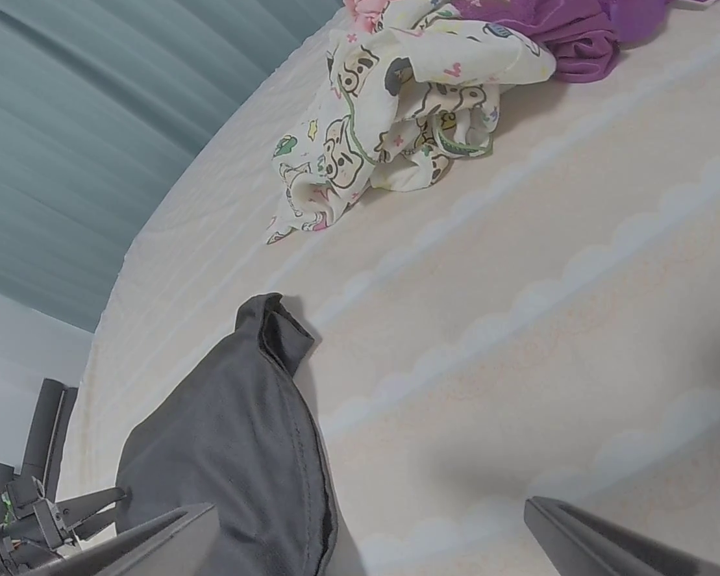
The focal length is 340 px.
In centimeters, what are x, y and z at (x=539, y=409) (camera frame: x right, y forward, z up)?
(7.4, 12.1, -4.8)

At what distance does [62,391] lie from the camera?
173.0 cm

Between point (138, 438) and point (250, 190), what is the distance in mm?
363

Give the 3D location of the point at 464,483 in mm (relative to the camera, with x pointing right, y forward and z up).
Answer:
(45, 124, -82)

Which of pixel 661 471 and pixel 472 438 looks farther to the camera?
pixel 472 438

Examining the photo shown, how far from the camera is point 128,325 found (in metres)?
0.690

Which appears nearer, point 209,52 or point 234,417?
point 234,417

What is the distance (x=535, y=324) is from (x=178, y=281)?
21.45 inches

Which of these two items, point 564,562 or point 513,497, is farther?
point 513,497

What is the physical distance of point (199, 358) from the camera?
341mm

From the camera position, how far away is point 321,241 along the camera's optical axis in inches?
11.12

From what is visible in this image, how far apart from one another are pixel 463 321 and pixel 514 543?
0.339ft

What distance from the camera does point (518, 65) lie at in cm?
16.0

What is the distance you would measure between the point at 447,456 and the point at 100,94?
5.976ft

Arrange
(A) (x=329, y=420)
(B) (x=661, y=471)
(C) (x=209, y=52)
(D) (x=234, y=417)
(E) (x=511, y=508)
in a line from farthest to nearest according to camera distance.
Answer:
1. (C) (x=209, y=52)
2. (D) (x=234, y=417)
3. (A) (x=329, y=420)
4. (E) (x=511, y=508)
5. (B) (x=661, y=471)

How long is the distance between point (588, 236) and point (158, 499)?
0.362 metres

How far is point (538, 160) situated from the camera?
0.599ft

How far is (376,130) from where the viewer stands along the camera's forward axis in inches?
8.22

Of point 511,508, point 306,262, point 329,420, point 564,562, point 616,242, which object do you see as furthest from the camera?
point 306,262

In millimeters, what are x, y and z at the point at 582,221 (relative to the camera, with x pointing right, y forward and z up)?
(108, 148, 36)

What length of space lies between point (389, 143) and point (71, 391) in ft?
8.652

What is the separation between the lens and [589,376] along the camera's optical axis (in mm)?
115

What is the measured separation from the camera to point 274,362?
0.215 metres
